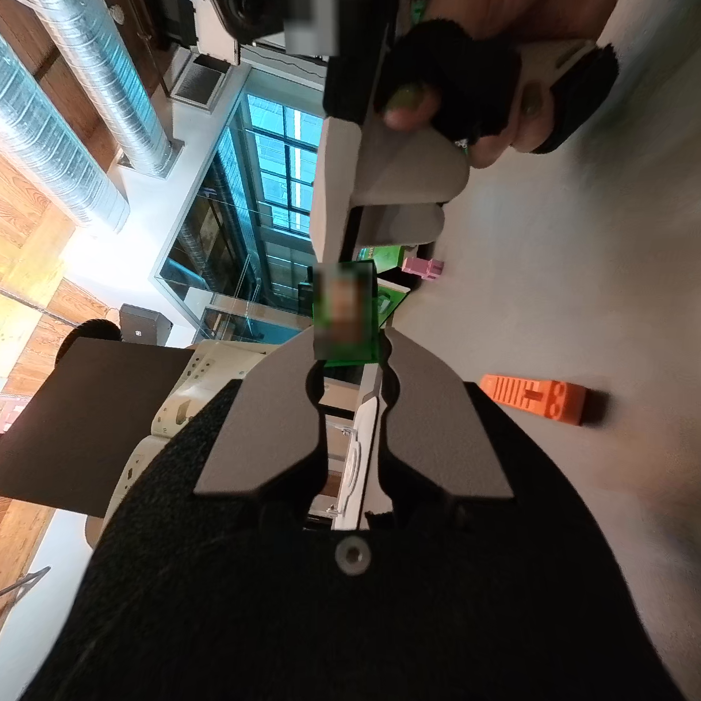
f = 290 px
Need depth of the point at (483, 408) from the camera. Answer in a sentence.
=> The camera sees the point at (483, 408) at a depth of 84 millimeters.
Work out how far the point at (302, 404) is from the camera's viewpoint. Answer in a sentence.
=> The camera is separated from the point at (302, 404) by 85 millimeters.
Compute the norm of the vector from the point at (483, 408) to the point at (436, 372). Answer in a sentence.
=> The estimated distance from the point at (436, 372) to the point at (483, 408) is 19 millimeters.
Of the two, the point at (81, 29) and the point at (436, 372), which one is farther back? Answer in a sentence.
=> Measured from the camera, the farther of the point at (81, 29) and the point at (436, 372) is the point at (81, 29).
What's the depth of the point at (607, 400) in this frame? Answer in a sentence.
=> Seen from the camera, the point at (607, 400) lies at a depth of 109 millimeters.
Find the depth of the point at (35, 114). Answer in a sentence.
=> The depth of the point at (35, 114) is 1793 millimeters.
